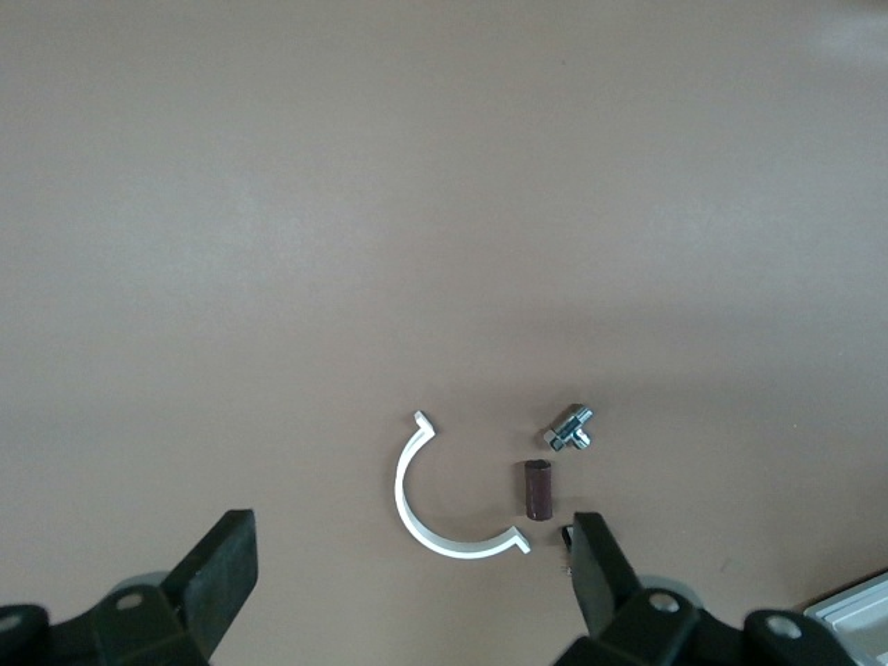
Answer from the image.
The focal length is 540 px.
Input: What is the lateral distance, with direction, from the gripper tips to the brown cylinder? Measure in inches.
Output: right by 4.2
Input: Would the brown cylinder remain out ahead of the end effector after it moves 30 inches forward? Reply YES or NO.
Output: NO
